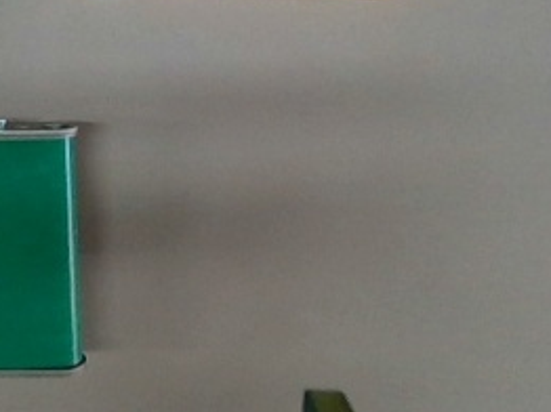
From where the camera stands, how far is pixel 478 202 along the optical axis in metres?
0.596

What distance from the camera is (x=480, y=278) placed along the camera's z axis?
0.614 m

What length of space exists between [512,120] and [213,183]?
20.5 centimetres

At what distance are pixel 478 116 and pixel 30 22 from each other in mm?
308

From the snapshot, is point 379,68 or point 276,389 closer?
point 379,68

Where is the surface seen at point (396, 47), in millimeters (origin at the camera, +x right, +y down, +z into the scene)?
(79, -106, 555)

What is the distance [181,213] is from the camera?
569 mm

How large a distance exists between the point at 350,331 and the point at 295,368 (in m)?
0.048

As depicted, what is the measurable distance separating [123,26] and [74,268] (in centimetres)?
16.1

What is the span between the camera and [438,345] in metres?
0.626

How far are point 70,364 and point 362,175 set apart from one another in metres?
0.233

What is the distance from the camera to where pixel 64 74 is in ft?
1.735

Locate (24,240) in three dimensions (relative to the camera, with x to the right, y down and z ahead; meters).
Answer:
(-0.154, 0.022, 0.489)

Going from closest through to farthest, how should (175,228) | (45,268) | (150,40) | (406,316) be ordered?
1. (45,268)
2. (150,40)
3. (175,228)
4. (406,316)

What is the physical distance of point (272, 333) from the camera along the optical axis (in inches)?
23.86

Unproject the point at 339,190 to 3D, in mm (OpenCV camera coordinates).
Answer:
(42, -12, 580)

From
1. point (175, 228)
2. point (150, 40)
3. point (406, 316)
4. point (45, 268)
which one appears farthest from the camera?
point (406, 316)

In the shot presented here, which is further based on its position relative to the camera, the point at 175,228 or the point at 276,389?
the point at 276,389

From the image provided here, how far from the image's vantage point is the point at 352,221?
23.16 inches

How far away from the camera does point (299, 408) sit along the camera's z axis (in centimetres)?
62.7

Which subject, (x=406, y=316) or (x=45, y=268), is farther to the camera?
(x=406, y=316)

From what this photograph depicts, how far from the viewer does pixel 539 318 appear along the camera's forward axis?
62.9cm

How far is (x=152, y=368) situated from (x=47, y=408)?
85 mm
